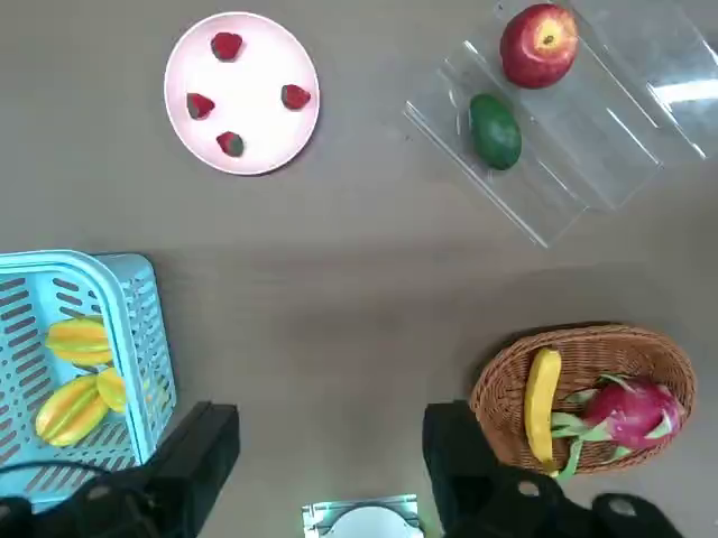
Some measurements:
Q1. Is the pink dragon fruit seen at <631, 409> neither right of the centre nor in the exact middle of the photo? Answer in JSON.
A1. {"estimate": "no"}

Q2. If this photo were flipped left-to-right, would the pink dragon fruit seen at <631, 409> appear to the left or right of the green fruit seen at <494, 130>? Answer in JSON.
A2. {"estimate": "left"}

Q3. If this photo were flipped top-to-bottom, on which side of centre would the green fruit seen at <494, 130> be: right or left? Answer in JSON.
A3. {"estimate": "right"}

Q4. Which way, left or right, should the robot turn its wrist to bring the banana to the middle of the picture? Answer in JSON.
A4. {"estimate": "right"}

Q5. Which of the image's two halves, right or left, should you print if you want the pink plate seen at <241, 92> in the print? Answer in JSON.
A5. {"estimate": "left"}

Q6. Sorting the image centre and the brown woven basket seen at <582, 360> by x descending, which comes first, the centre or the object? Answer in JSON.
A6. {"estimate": "the object"}

